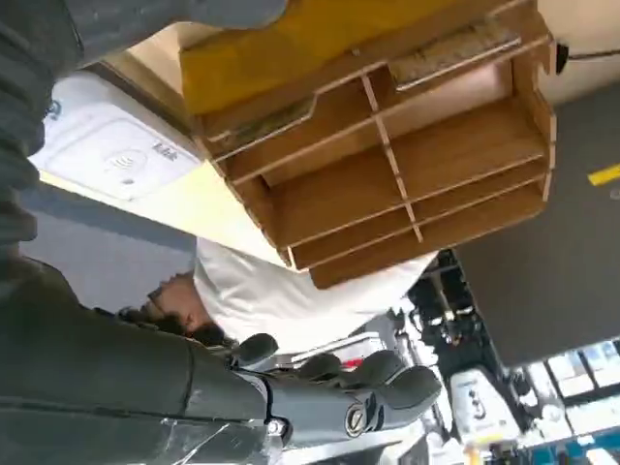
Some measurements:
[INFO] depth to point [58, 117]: 9.7 in
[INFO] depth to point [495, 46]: 8.1 in
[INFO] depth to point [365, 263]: 13.4 in
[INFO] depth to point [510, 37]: 8.1 in
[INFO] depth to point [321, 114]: 10.4 in
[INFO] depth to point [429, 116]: 12.3 in
